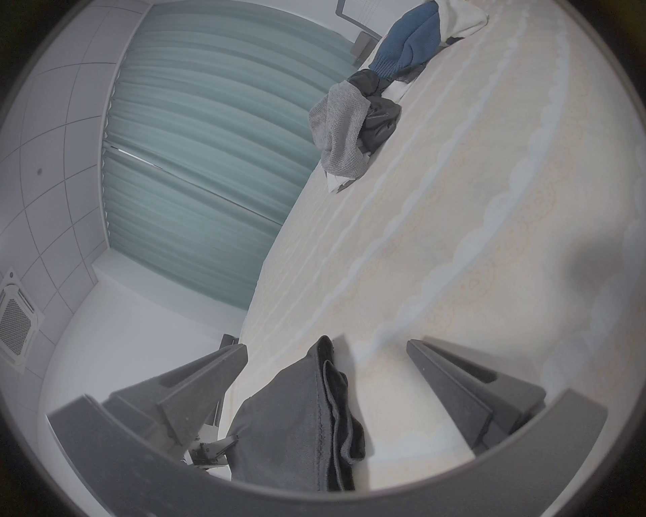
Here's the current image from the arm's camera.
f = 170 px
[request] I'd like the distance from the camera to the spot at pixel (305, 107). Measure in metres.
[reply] 1.078
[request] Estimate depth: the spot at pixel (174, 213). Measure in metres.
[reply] 1.498
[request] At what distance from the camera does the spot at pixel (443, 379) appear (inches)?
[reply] 2.1
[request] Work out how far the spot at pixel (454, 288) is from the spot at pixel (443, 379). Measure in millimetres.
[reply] 51
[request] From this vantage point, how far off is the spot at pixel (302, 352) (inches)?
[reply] 8.3
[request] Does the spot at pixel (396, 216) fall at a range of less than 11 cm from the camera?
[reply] no
